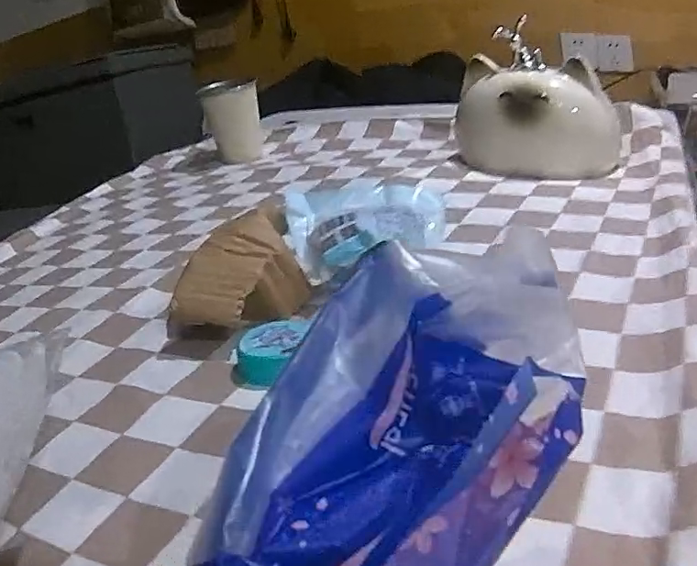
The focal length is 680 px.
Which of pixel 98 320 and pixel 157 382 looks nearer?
pixel 157 382

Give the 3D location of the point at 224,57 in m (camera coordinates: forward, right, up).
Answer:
(1.864, -0.331, 0.655)

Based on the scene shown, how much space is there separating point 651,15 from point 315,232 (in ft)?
4.432

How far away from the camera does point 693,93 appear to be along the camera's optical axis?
1202 millimetres

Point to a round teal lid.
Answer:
[275, 349]

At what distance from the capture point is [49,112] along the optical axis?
171.0 centimetres

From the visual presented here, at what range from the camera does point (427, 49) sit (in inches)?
65.07

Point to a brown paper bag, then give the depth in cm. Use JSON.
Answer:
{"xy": [242, 274], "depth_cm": 41.9}

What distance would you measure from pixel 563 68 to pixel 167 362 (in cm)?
49.3

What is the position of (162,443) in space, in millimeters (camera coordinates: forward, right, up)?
(329, -93, -80)

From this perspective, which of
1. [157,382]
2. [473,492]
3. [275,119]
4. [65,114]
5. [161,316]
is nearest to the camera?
[473,492]

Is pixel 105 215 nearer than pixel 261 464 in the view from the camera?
No

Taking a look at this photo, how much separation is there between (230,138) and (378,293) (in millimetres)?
777

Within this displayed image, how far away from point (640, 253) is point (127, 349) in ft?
1.214

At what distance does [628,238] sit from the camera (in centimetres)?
49.9

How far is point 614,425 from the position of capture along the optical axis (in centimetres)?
29.9

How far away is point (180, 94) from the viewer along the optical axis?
6.014 ft

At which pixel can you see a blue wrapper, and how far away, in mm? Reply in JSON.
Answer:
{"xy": [398, 463], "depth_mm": 123}

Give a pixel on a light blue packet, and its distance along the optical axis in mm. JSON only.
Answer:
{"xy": [362, 224], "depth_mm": 427}

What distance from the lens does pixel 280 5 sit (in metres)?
1.747

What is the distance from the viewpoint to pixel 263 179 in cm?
78.8
